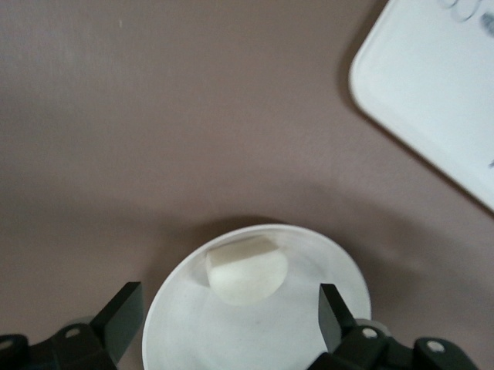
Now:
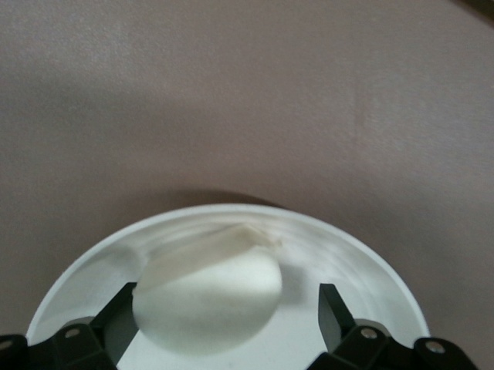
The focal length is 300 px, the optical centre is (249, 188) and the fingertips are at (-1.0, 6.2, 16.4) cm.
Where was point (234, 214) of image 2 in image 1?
[256, 231]
